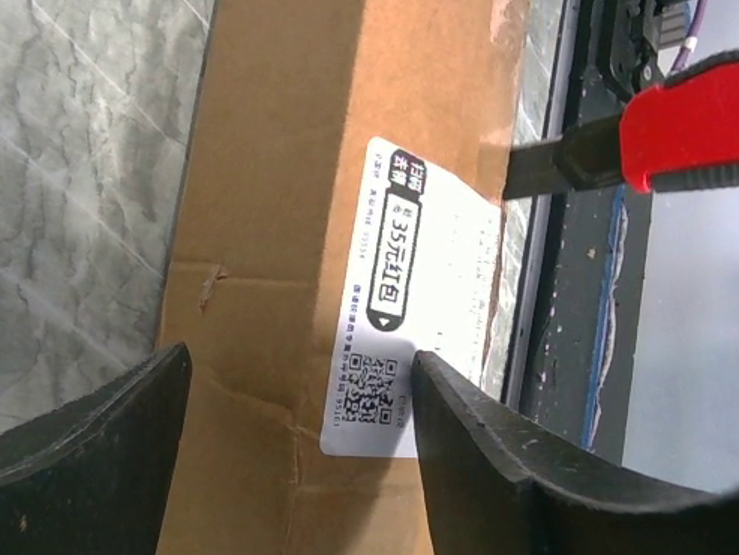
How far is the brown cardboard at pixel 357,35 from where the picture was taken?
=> approximately 135 mm
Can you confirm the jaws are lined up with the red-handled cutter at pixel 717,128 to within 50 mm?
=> no
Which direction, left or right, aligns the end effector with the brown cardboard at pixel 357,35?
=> right
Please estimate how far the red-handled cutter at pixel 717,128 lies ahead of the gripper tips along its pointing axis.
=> approximately 41 mm
